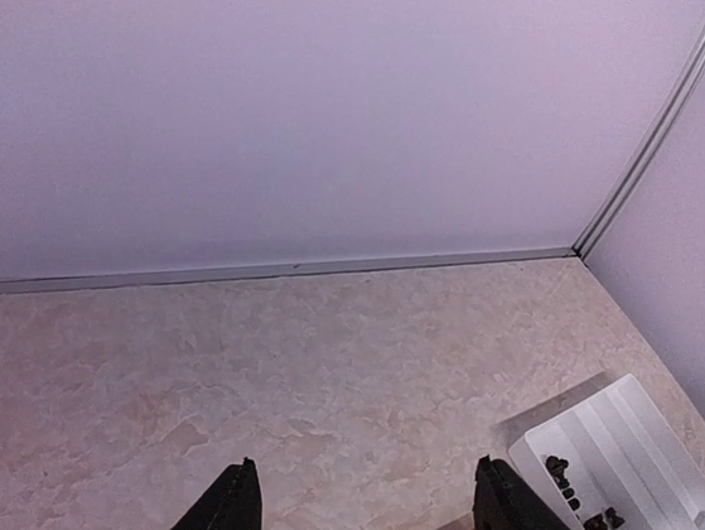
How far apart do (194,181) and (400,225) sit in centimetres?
30.1

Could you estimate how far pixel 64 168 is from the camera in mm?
383

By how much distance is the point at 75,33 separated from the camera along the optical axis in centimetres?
30.0

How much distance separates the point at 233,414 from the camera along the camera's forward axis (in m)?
0.400

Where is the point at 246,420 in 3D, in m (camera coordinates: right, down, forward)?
(-0.101, 0.147, 0.398)

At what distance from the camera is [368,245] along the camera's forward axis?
0.645 metres

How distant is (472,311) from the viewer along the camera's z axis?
0.615m

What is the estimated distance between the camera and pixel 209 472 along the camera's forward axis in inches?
13.75

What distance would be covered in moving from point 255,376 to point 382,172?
293 millimetres

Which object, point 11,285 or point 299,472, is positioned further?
point 11,285

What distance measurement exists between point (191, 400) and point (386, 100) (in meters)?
0.380

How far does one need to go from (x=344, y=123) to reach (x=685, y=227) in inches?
26.67

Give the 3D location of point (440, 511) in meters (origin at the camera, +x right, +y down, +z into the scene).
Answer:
(0.084, 0.237, 0.379)

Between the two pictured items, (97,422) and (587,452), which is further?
(587,452)

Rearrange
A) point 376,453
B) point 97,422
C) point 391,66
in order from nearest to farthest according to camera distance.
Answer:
point 97,422 → point 376,453 → point 391,66

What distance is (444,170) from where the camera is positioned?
1.953ft

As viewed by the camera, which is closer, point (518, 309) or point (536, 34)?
point (536, 34)

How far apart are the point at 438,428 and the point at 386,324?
14.7cm

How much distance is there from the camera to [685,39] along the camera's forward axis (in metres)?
0.562

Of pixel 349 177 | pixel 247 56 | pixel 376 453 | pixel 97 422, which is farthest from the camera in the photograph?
pixel 349 177

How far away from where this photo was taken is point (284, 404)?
0.424 metres

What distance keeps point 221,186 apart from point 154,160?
0.275 ft

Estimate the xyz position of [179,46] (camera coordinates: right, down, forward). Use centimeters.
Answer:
(-15.8, -19.8, 35.2)
